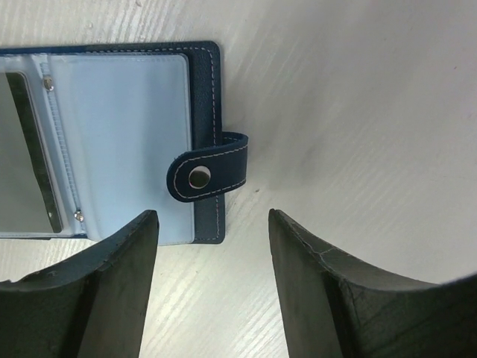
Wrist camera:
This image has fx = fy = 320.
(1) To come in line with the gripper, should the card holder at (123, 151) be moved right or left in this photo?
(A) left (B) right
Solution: (B) right
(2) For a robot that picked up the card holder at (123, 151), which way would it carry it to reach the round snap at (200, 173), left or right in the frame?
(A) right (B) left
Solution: (A) right
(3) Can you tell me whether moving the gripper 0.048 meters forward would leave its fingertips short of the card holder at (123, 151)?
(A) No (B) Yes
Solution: (A) No
